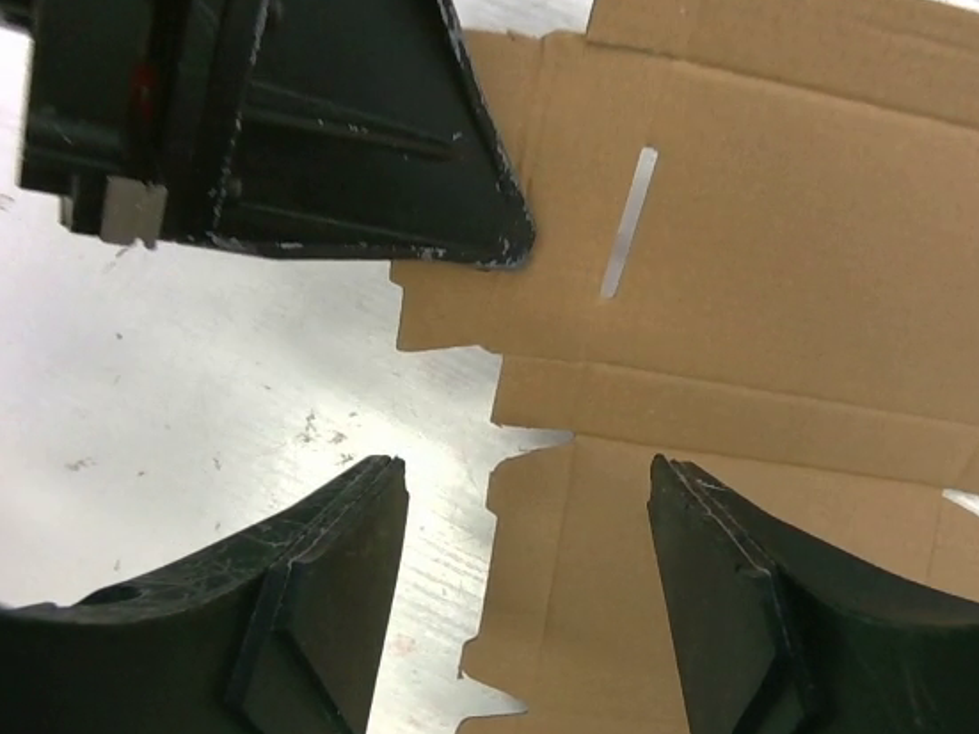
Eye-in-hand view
Q1. How far is the box @ (818, 274) from my fingertips?
A: 3.3 centimetres
B: 9.4 centimetres
C: 4.7 centimetres
D: 6.6 centimetres
A1. B: 9.4 centimetres

